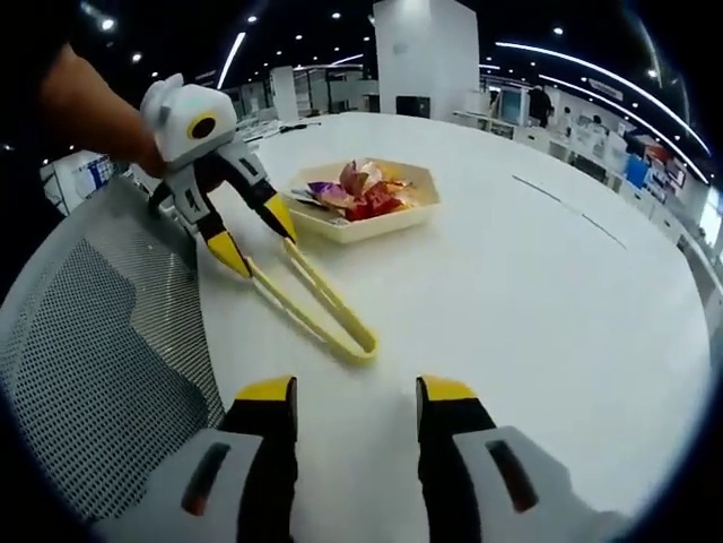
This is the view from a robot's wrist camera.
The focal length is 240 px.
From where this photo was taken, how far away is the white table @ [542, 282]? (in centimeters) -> About 18.6 centimeters from the camera.
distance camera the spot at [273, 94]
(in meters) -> The spot at [273, 94] sits about 4.290 meters away.
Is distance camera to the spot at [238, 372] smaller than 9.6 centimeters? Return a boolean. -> False
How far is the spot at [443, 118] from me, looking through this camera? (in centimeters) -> The spot at [443, 118] sits about 228.4 centimeters away.
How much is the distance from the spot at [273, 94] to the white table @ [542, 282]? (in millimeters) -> Roughly 6389 millimeters.
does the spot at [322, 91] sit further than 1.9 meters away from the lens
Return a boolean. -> True
